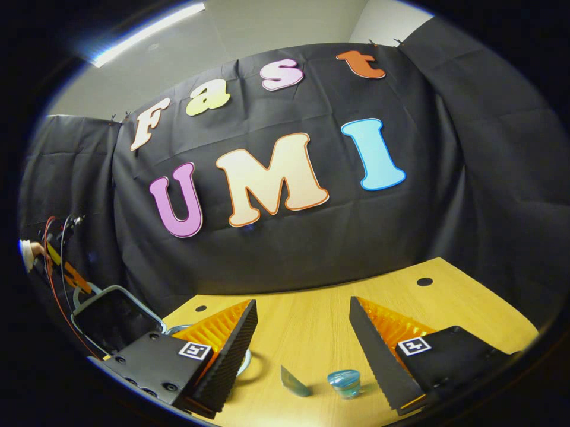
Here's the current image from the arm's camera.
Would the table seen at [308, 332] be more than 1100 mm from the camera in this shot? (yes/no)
No
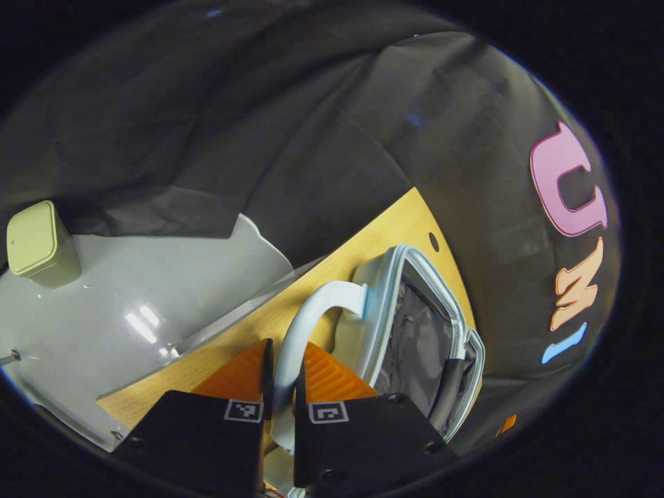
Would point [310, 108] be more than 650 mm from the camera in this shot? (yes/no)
No
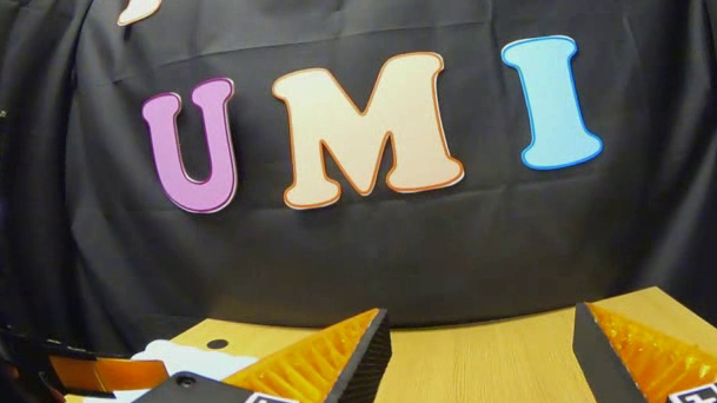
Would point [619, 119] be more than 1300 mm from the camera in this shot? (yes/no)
No
